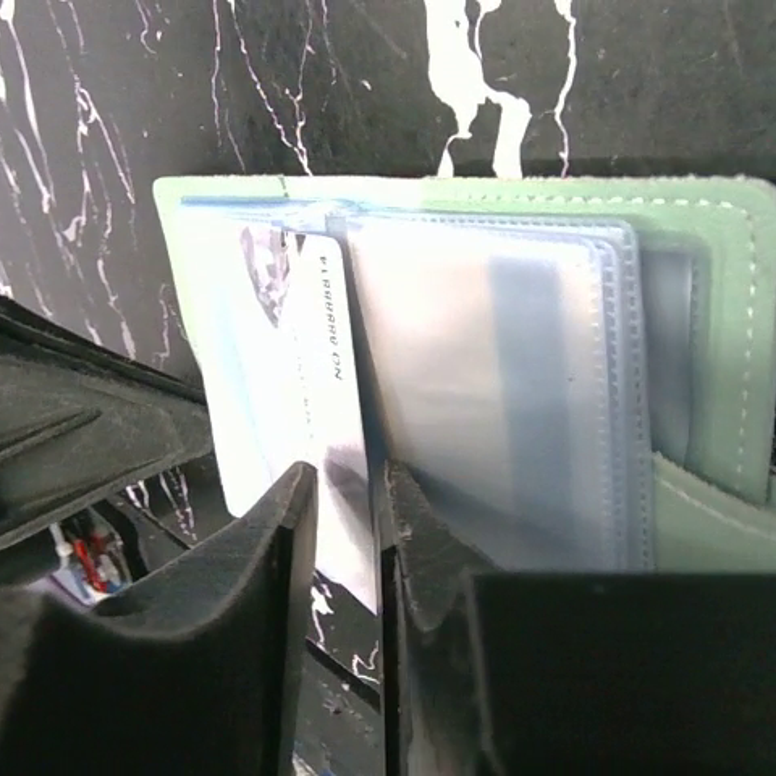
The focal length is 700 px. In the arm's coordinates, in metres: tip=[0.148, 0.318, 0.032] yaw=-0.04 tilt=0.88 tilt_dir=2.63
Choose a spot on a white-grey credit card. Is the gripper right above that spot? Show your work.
White-grey credit card: pixel (314, 348)
Spot straight below the gripper: (360, 468)
Gap right in the image ≈ -0.015 m
Gap up in the image ≈ 0.022 m
Image right, in the arm's axes = (cos(yaw), sin(yaw)) = (cos(-0.04), sin(-0.04)) = (0.999, -0.040)
Image up, in the arm's axes = (-sin(yaw), cos(yaw)) = (0.040, 0.999)
Move = gap right × image right + gap up × image up = -0.015 × (0.999, -0.040) + 0.022 × (0.040, 0.999) = (-0.014, 0.023) m
Goal = tip + move = (0.148, 0.318) + (-0.014, 0.023) = (0.134, 0.341) m
Distance to move = √((-0.014)² + 0.023²) = 0.027 m
Lined up (within 0.02 m)? 0.027 ≥ 0.02, so no
